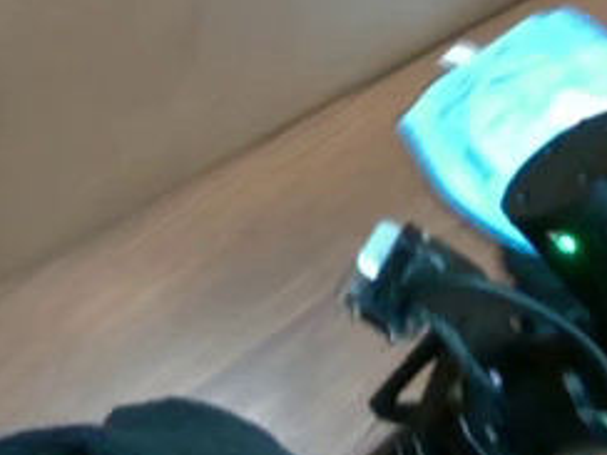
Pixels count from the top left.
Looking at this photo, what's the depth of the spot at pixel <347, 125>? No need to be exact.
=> Approximately 76cm
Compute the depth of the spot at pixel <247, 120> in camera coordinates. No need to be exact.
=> Approximately 69cm
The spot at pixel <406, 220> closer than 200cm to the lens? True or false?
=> True
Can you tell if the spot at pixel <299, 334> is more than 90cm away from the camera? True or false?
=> False
